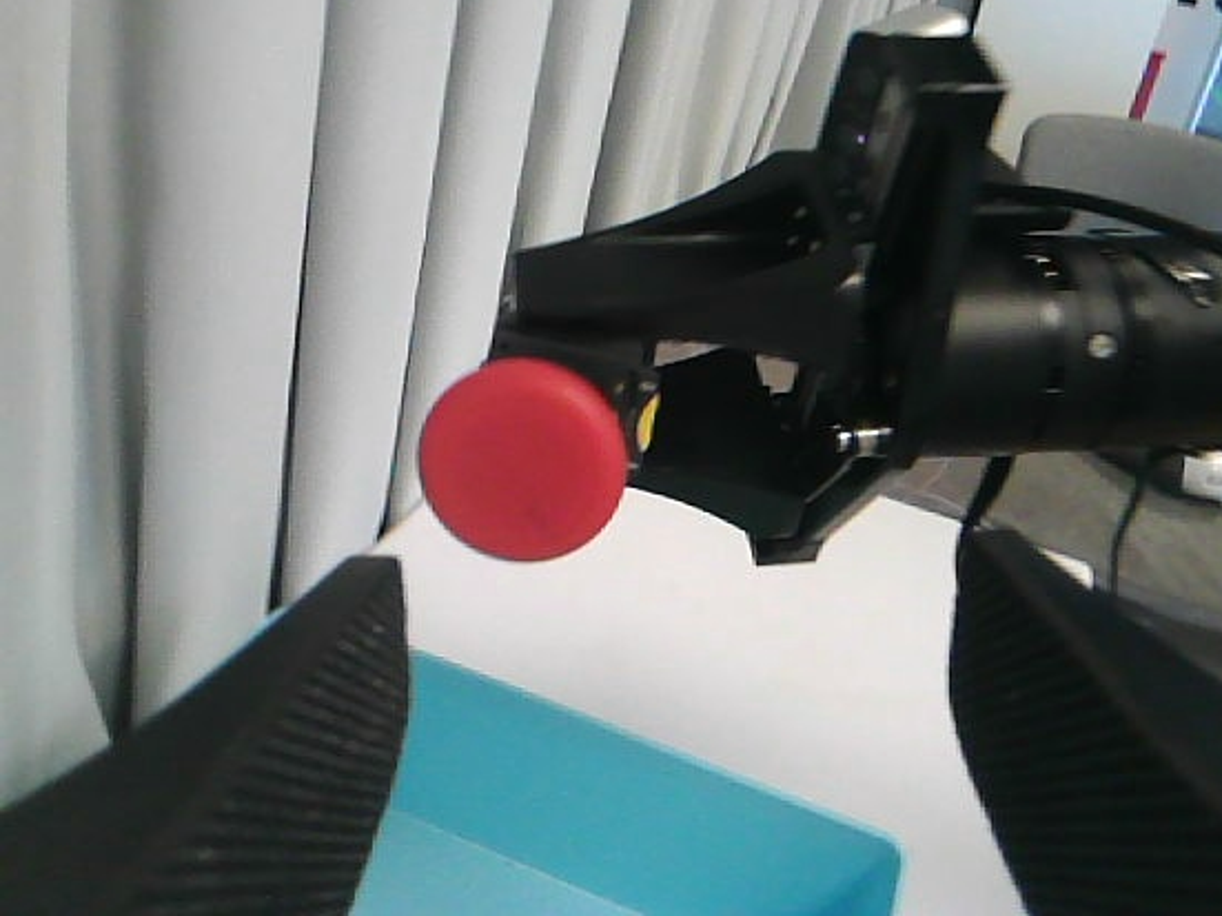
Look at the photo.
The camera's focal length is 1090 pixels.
[request] If the gripper fingers can only open to 92 mm, is the red button too wide to fit between them? True or false?
[reply] false
[request] Is the turquoise box @ <528, 806> at a smaller or larger distance from the camera than the red button? Say closer or farther.
[reply] farther
[request] Toward the red button in the image: is the turquoise box @ <528, 806> moved up or down?
[reply] up
